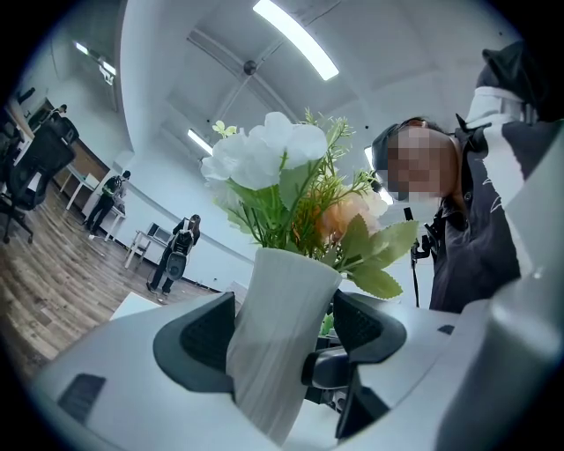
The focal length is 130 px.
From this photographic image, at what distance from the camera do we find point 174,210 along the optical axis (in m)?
3.04

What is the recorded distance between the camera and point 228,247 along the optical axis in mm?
4056

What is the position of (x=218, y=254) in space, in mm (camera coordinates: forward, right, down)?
(3837, -2037, 902)

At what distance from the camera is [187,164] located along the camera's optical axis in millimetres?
3242

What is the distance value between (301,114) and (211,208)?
3.44 meters

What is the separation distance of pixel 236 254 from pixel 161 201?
9.084 ft

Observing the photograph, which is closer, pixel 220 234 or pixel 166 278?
pixel 166 278

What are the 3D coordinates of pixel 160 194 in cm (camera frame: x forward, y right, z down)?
(278.7, -331.9, -84.0)

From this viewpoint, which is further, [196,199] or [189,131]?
[196,199]

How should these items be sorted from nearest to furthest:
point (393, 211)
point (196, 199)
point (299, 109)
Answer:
point (299, 109) → point (393, 211) → point (196, 199)

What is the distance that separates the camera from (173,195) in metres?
3.01

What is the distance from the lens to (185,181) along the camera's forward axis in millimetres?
3234

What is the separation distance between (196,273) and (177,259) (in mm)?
1835

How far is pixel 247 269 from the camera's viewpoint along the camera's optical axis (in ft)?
14.49

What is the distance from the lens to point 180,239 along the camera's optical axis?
1.97 meters

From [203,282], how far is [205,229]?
5.308 ft

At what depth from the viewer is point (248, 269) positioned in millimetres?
4454

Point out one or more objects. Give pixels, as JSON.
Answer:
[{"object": "white ribbed vase", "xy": [277, 343]}]
